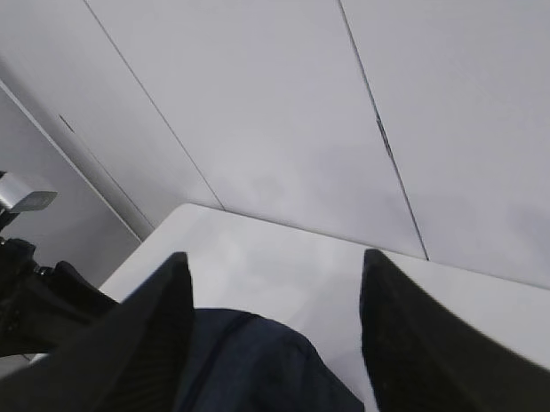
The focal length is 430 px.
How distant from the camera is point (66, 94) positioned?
82.3cm

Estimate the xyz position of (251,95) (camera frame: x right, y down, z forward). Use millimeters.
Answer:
(-27, -128, 500)

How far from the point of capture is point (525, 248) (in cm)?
42.1

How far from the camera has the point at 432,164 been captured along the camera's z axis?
0.41 m

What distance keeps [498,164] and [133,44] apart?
1.519ft

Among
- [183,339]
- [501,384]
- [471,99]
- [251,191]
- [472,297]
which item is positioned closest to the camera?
[501,384]

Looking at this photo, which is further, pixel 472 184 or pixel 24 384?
pixel 472 184

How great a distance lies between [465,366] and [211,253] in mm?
699

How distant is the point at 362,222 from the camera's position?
0.56 m

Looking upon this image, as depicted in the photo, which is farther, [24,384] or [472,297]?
[472,297]

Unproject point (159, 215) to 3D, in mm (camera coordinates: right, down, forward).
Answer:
(-273, 22, 1037)

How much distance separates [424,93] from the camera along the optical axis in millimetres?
361

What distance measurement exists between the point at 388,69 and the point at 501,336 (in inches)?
11.21

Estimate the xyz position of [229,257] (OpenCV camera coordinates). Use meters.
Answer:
(-0.075, 0.084, 0.722)

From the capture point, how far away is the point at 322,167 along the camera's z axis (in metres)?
0.52

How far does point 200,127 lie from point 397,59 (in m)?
0.34

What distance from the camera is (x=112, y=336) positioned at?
79mm

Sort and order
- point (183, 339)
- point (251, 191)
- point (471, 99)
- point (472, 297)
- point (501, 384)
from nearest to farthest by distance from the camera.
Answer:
point (501, 384)
point (183, 339)
point (471, 99)
point (472, 297)
point (251, 191)

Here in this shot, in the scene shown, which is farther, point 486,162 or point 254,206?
point 254,206

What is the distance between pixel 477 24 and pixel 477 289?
29.8 cm

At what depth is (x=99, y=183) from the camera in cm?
110.6

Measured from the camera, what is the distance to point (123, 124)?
776mm

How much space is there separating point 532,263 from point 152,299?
1.442 ft
